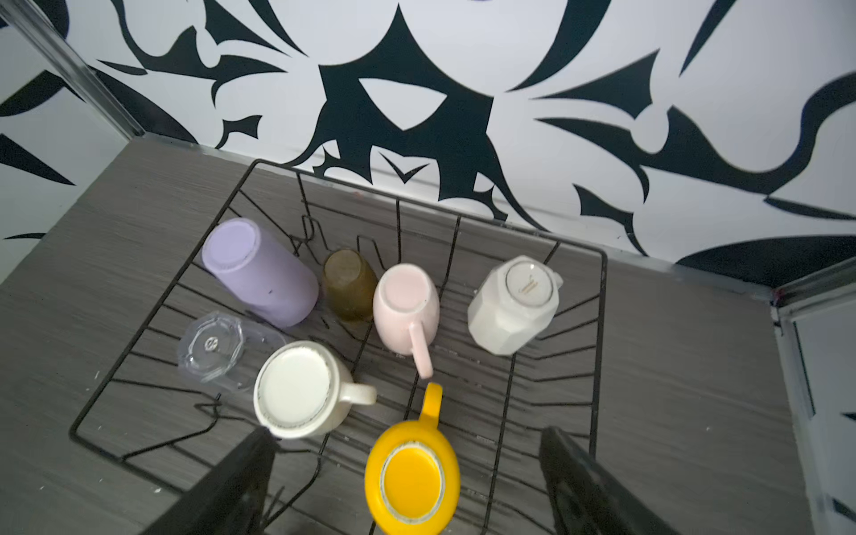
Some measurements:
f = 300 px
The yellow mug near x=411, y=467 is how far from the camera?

It's about 24.3 cm away.

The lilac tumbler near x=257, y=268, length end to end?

Estimated 14.1 cm.

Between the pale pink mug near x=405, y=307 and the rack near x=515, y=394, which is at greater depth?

That would be the rack.

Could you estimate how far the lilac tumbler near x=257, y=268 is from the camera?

That's 30.3 cm.

